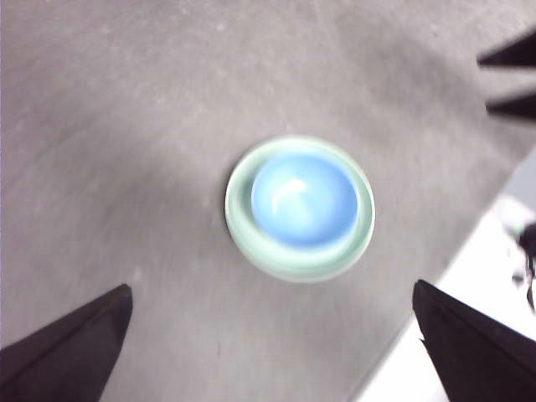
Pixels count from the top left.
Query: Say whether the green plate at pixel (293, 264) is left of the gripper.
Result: no
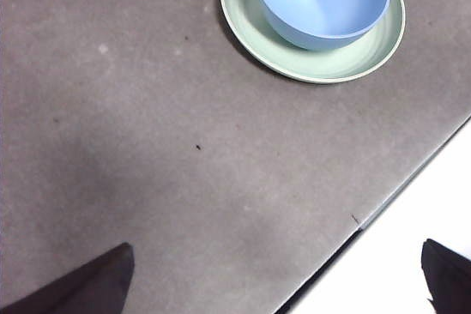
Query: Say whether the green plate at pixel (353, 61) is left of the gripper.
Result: no
